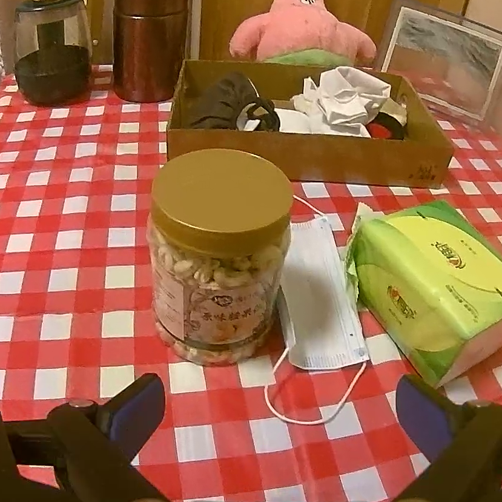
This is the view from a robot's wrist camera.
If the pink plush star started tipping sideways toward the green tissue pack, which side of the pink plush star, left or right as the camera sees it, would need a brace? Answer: right
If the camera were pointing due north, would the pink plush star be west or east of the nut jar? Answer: east
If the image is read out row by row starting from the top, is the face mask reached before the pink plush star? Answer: no
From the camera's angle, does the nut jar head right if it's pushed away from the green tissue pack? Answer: no
